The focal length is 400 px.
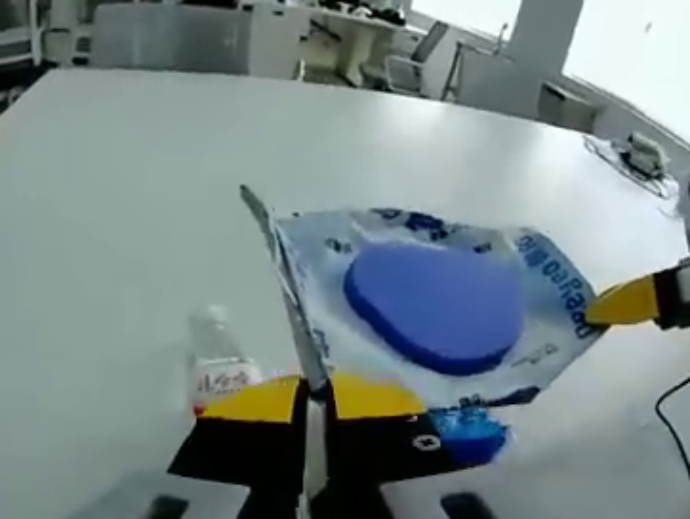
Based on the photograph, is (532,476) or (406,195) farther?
(406,195)

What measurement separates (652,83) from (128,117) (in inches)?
106.56

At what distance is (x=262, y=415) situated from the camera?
8.8cm

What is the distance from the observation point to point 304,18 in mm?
2729

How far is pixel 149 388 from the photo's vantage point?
270mm

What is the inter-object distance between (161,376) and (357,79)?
154.53 inches

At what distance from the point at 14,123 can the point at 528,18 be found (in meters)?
3.300

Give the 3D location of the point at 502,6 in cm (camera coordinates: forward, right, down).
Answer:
(279.8, 142.3, -211.0)

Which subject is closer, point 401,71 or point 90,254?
point 90,254

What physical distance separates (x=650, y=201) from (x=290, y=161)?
3.636ft

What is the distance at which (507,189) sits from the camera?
725 mm

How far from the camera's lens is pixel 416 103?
1040 mm

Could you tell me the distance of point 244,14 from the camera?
0.904 metres

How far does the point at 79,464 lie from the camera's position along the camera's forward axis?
0.670ft

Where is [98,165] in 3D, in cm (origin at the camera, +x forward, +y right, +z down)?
(46.5, -33.6, -11.9)

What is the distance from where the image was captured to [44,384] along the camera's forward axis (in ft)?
0.772

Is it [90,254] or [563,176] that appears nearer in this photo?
[90,254]

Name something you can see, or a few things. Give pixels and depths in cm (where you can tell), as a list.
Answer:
- small clear bottle (218, 353)
- white table (77, 241): 35.5 cm
